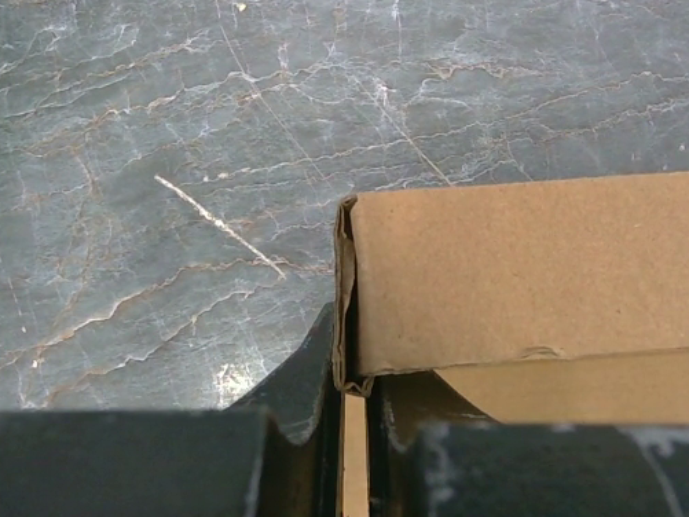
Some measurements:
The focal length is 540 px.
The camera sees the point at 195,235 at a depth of 9in.
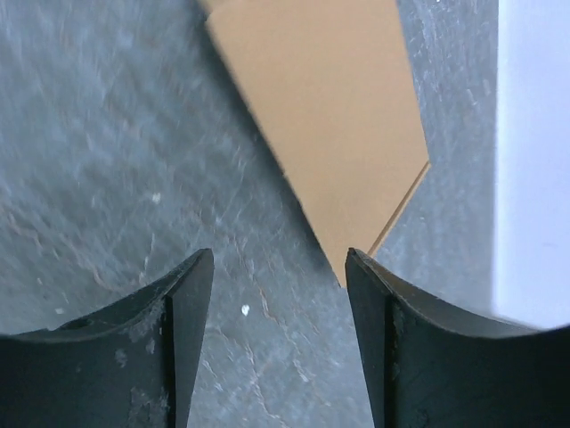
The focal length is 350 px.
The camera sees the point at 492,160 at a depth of 23in.
